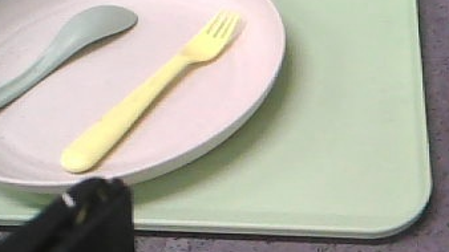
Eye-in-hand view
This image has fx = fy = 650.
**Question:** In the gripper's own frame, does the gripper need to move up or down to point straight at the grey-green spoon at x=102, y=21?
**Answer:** down

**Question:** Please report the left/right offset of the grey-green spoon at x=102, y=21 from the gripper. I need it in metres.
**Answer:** 0.163m to the left

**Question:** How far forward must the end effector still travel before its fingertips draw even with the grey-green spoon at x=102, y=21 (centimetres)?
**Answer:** 34.8cm

